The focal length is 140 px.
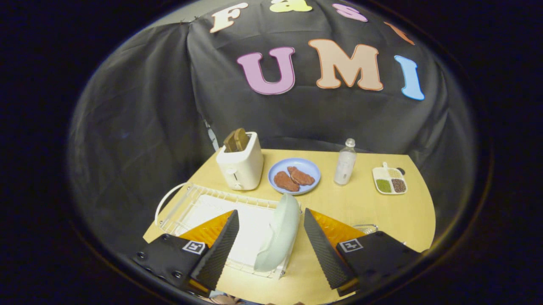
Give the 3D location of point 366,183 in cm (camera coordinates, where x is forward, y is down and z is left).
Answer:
(44.0, 11.0, -34.7)

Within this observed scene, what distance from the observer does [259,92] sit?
66.8cm

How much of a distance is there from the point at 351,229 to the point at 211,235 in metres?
0.11

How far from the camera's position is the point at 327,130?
2.306 ft

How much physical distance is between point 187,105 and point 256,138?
0.55 metres

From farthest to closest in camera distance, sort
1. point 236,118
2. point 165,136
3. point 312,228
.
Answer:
point 236,118, point 165,136, point 312,228

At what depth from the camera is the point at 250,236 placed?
33.5 cm

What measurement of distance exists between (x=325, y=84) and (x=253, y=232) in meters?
0.74

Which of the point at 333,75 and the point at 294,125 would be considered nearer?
the point at 333,75

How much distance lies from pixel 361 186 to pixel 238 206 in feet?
1.46

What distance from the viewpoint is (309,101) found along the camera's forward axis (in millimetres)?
626

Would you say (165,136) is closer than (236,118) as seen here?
Yes

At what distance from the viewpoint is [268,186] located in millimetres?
510

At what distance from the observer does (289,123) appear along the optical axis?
0.75 metres

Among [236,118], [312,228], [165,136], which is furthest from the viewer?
[236,118]

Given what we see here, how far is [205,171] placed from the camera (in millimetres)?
625

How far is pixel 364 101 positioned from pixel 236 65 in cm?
69.9

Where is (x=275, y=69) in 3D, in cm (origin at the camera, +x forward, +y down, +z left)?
(55.4, -50.1, -0.1)

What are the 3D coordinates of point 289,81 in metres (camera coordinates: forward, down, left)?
(0.584, -0.432, -0.068)

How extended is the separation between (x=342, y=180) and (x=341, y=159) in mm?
90

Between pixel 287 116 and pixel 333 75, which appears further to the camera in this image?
pixel 287 116

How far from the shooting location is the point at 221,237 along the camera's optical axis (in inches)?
3.30

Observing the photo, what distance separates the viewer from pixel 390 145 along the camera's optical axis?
57.2 cm
